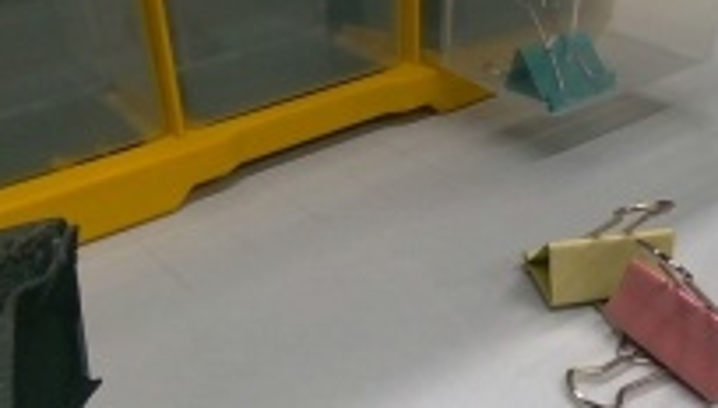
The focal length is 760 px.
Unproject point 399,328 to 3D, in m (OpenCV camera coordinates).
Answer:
(0.013, 0.038, 0.234)

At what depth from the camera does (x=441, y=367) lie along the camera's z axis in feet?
0.72

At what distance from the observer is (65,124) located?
271 millimetres

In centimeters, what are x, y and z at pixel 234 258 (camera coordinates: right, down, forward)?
(-4.4, 1.9, 27.1)

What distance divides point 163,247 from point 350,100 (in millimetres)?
109

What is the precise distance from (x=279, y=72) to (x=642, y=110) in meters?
0.18

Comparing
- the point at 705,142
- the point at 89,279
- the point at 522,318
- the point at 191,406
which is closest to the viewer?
the point at 191,406

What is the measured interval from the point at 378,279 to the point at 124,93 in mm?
115

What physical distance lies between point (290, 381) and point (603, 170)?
17.3 centimetres

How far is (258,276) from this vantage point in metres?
0.26

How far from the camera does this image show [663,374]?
213 millimetres

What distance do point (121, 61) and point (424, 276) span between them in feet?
0.43

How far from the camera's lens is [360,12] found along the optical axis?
335 millimetres

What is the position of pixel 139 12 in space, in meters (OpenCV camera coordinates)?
(-0.077, -0.068, 0.271)

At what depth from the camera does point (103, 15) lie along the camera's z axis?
0.864ft

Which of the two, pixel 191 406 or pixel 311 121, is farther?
pixel 311 121

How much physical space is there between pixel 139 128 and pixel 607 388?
0.621 feet

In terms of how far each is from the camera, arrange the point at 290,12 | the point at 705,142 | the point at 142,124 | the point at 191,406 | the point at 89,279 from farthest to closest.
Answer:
the point at 705,142, the point at 290,12, the point at 142,124, the point at 89,279, the point at 191,406

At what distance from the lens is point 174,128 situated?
0.969 feet

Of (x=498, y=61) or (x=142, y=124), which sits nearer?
(x=142, y=124)

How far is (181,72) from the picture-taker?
291 mm

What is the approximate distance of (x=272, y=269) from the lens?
0.27m

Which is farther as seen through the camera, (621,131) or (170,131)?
(621,131)
